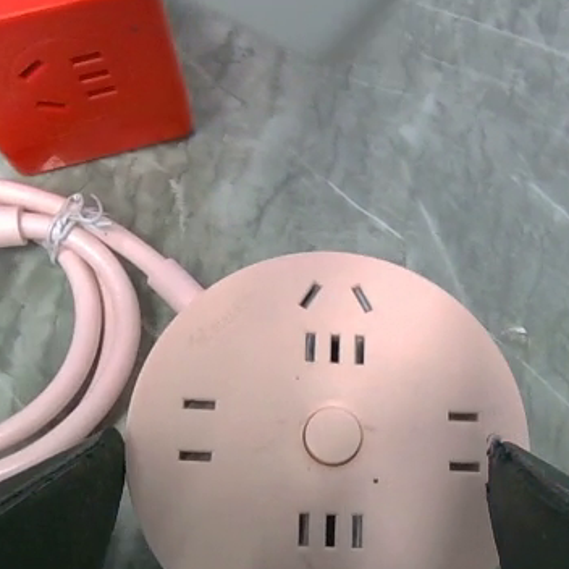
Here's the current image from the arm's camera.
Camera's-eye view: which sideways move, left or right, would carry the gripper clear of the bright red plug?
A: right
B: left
A
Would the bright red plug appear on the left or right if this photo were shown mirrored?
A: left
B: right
B
